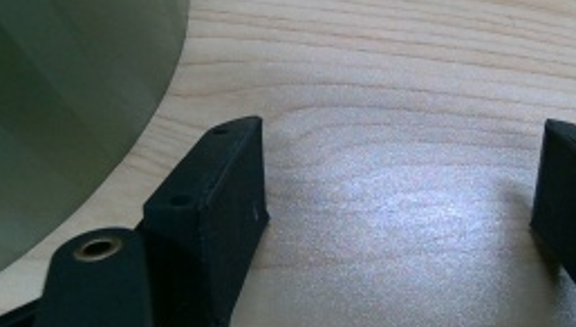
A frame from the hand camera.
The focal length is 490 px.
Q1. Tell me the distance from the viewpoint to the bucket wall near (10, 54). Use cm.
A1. 8.2 cm.

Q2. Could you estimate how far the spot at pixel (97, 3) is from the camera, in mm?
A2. 93 mm.

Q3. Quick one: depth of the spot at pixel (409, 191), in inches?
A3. 4.4 in.

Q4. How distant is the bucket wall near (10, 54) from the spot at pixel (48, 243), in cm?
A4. 5.2 cm.

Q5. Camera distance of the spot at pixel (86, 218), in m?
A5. 0.120 m.

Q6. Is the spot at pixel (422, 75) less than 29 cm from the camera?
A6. Yep.

